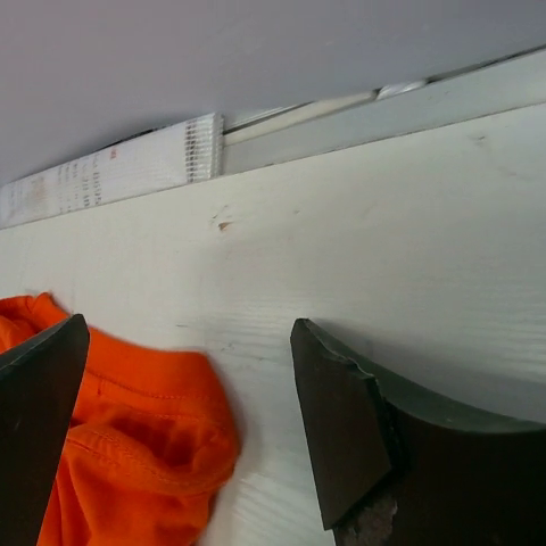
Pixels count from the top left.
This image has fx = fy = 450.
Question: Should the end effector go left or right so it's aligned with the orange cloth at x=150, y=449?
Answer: Left.

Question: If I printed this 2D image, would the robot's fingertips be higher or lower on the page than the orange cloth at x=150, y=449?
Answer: Higher.

